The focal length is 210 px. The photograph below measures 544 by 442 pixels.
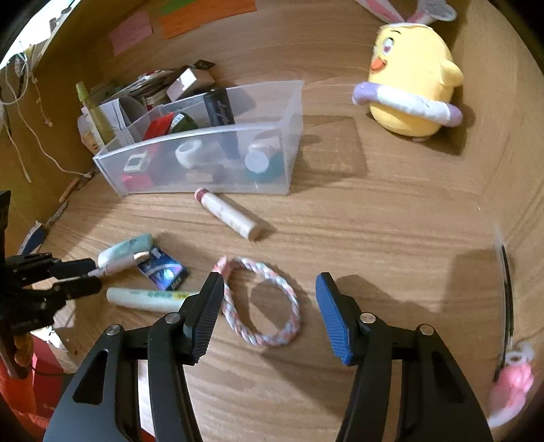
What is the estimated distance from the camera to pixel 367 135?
0.817 feet

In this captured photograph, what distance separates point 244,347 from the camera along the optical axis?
114mm

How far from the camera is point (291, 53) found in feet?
0.930

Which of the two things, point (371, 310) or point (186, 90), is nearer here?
point (371, 310)

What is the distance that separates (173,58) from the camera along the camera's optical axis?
12.46 inches

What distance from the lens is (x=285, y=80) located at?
1.082 feet

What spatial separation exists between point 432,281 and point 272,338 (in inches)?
4.70

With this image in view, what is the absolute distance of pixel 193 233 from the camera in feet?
0.603

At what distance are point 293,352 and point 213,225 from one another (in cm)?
12.6

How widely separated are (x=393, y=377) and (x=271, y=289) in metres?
0.101

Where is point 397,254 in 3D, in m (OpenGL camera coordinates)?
(0.096, -0.021, -0.135)

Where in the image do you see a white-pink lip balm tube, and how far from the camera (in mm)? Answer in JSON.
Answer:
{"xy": [227, 212], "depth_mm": 173}

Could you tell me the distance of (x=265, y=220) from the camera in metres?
0.179

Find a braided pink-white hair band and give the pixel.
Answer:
(265,306)

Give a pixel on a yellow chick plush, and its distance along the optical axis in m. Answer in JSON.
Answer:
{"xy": [411, 85], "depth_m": 0.155}

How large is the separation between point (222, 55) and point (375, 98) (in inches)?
12.22

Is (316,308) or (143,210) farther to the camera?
(143,210)

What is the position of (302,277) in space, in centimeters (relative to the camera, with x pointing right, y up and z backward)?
(2.4, -3.5, -13.9)

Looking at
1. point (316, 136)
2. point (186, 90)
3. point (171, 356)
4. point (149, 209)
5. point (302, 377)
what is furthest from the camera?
point (186, 90)

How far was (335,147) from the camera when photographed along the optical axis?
239 mm
